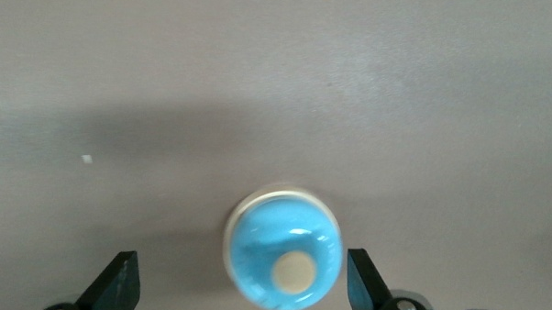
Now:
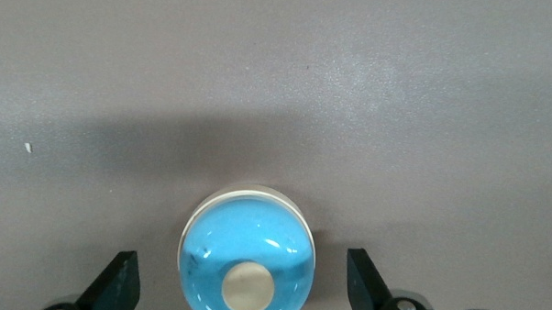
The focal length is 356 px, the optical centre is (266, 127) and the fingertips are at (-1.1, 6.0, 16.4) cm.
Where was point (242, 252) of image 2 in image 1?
[286, 244]
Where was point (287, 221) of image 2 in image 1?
[313, 214]
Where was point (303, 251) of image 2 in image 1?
[333, 239]
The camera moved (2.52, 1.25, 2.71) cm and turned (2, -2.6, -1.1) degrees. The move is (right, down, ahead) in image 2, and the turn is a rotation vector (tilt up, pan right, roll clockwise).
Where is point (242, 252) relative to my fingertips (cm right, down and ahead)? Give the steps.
In image 1: (286, 244)
Lens distortion: small
With the camera's turn undone = (286, 244) rotated by (-2, 2.6, 1.1) degrees = (300, 259)
Parallax in x = 300 - 242 = 58 px
Pixels from centre = 300 - 266 = 34 px
Depth = (focal length * move right - pixels from centre * move ahead) / parallax = (356 * 2.52 - 34 * 2.71) / 58 = (897.12 - 92.14) / 58 = 804.98 / 58 = 13.9 cm
Right of the camera = (x - centre x) * depth / focal length = (242 - 266) * 13.9 / 356 = -0.9 cm
Down from the camera = (y - centre y) * depth / focal length = (252 - 127) * 13.9 / 356 = 4.9 cm
Offset = (right, down, depth) - fingertips = (-0.9, 4.9, 13.9) - (-1.1, 6.0, 16.4) = (0.2, -1.1, -2.5) cm
Between the fingers? maybe
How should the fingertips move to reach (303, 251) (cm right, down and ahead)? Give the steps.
In image 1: (333, 239)
Lens distortion: small
With the camera's turn undone = (333, 239) rotated by (-2, 2.6, 1.1) degrees = (348, 255)
Parallax in x = 348 - 303 = 45 px
Pixels from centre = 348 - 266 = 82 px
Depth = (focal length * move right - pixels from centre * move ahead) / parallax = (356 * 2.52 - 82 * 2.71) / 45 = (897.12 - 222.22) / 45 = 674.9 / 45 = 15.0 cm
Right of the camera = (x - centre x) * depth / focal length = (303 - 266) * 15.0 / 356 = 1.6 cm
Down from the camera = (y - centre y) * depth / focal length = (251 - 127) * 15.0 / 356 = 5.2 cm
Offset = (right, down, depth) - fingertips = (1.6, 5.2, 15.0) - (-1.1, 6.0, 16.4) = (2.7, -0.8, -1.4) cm
Between the fingers? maybe
